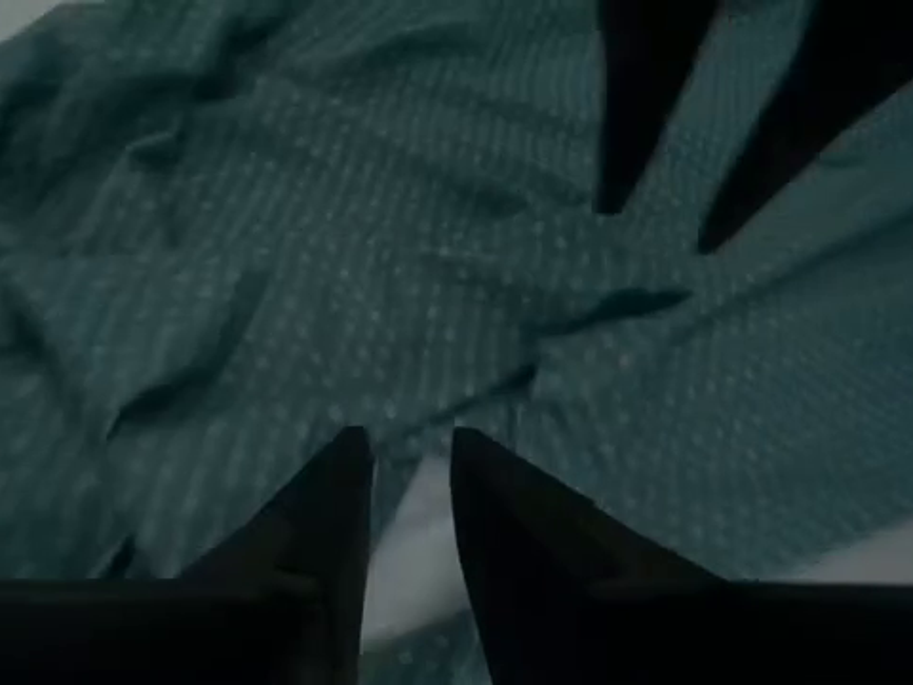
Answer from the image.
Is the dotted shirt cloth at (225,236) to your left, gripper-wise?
Yes
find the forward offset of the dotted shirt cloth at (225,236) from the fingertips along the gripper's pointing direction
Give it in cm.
Close to 14.1 cm.
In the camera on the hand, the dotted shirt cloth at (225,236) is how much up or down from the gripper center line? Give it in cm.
The dotted shirt cloth at (225,236) is 1.5 cm up.
